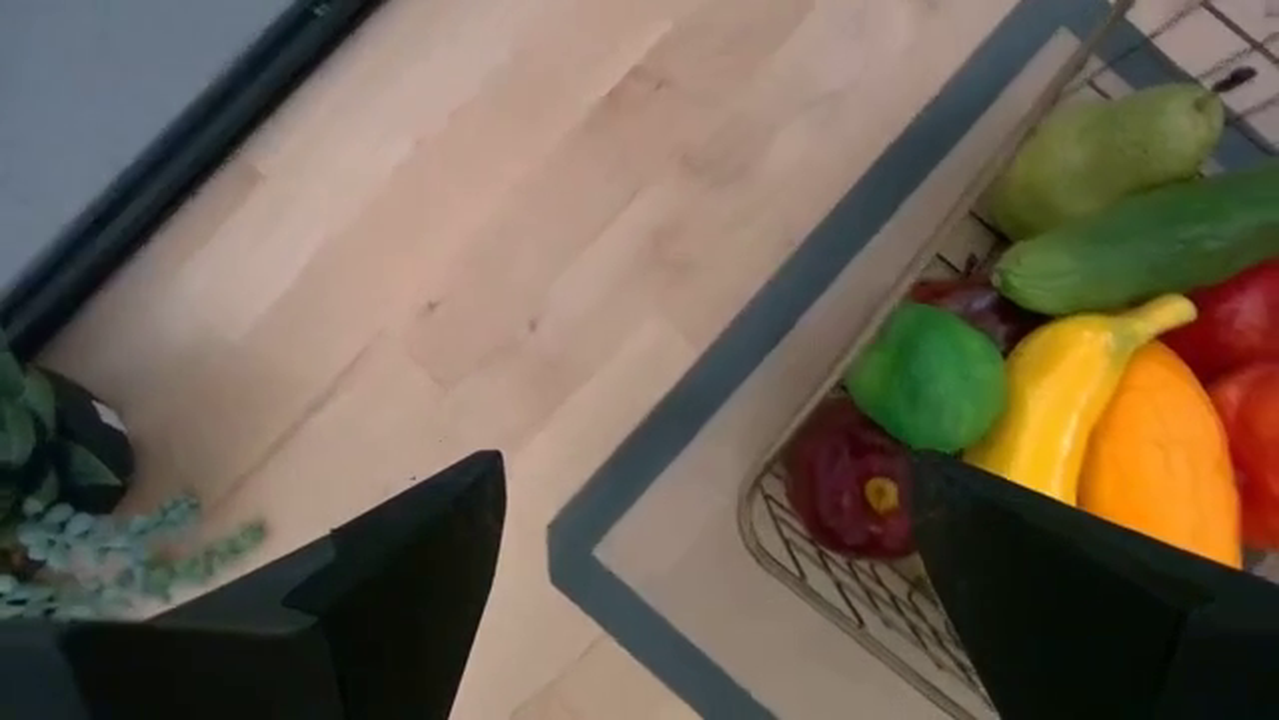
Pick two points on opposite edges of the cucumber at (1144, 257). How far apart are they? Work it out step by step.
Physical size ≈ 3.9 cm
Edges: (1129, 198), (1154, 295)
Size in the image = √((1154 − 1129)² + (295 − 198)²) = 100 px
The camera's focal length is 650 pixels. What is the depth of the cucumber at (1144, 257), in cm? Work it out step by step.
Distance = focal length × physical size / size in the image = 650 × 3.9 / 100 = 25.4 cm
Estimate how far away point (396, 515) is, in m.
0.078
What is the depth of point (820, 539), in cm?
26.3
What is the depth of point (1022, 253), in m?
0.237
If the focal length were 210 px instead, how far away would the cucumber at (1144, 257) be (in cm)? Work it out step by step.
Distance = focal length × physical size / size in the image = 210 × 3.9 / 100 = 8.2 cm
